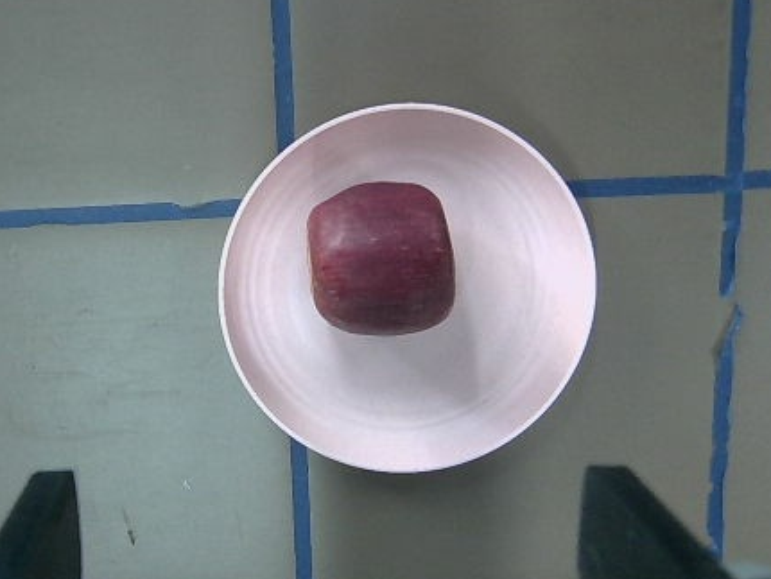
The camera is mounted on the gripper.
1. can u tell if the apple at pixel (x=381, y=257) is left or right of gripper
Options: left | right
right
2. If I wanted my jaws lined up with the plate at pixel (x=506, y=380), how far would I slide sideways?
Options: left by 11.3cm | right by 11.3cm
right by 11.3cm
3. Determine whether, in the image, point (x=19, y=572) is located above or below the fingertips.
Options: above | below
below
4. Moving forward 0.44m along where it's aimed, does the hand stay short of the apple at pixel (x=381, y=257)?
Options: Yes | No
No
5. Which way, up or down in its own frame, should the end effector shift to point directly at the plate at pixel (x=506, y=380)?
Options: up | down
down
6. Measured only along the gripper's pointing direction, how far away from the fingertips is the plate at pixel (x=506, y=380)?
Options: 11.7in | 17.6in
11.7in
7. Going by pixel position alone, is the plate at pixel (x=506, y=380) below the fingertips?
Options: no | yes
no
